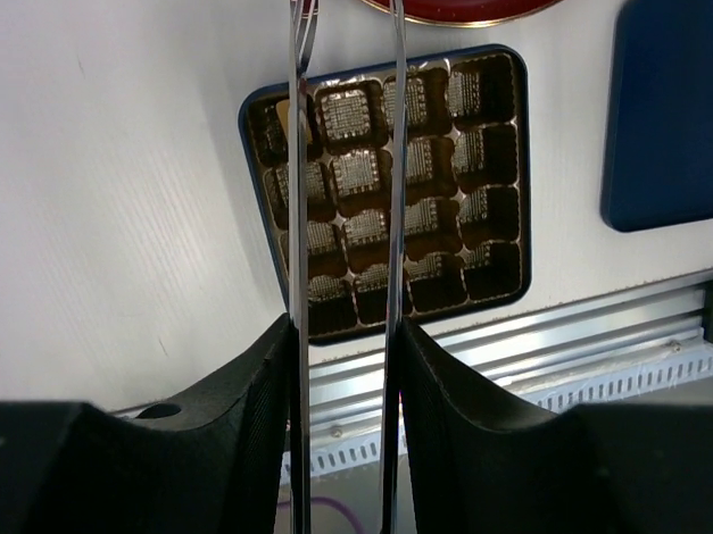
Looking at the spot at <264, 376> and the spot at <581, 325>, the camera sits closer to the spot at <264, 376>.
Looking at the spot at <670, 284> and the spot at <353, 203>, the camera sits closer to the spot at <353, 203>.
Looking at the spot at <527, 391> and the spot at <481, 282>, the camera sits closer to the spot at <481, 282>.
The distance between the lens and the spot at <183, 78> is 30.6 centimeters.
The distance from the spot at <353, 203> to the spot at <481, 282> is 12.3 centimeters.
